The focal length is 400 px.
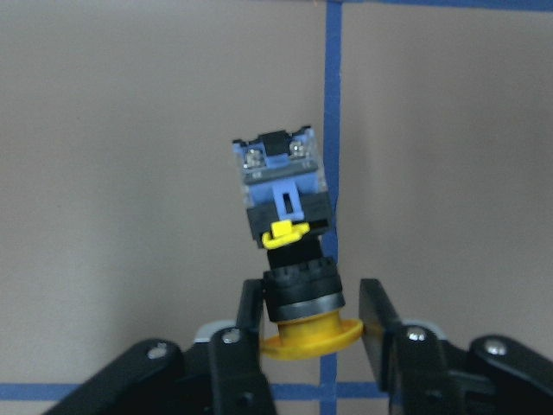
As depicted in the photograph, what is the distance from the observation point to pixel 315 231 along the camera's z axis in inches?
5.50

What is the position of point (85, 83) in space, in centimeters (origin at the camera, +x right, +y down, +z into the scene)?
(-11.7, -7.3, 23.9)

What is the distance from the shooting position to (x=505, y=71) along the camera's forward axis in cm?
24.9

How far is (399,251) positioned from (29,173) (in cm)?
22.2

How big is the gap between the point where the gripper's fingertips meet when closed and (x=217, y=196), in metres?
0.104

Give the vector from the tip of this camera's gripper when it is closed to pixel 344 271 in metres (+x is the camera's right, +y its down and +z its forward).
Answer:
(0.025, 0.000, 0.080)

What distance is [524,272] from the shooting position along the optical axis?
0.243 m

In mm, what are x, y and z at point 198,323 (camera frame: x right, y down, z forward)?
(-49, 68, 234)

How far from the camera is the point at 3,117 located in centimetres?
23.5

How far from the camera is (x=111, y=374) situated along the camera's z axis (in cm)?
9.6

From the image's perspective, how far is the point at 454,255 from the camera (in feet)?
0.795

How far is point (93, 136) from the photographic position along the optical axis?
0.778ft

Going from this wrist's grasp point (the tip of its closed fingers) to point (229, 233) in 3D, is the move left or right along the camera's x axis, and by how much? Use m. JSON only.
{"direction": "left", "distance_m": 0.043}

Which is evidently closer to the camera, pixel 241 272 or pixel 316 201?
pixel 316 201

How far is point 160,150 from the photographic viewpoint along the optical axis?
23.8cm

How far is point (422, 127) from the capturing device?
245 mm

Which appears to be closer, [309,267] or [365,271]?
[309,267]

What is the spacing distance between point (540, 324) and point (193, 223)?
8.52 inches

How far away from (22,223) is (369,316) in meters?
0.206

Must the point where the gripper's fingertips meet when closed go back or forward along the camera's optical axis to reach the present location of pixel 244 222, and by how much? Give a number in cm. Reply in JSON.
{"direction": "forward", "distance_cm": 7.9}

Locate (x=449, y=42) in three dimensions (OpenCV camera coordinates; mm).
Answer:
(103, -101, 249)

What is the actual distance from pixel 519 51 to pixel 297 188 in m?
0.200

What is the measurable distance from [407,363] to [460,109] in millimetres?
197

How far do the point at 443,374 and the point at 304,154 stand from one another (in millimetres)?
85

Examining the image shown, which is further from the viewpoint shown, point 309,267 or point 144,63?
point 144,63
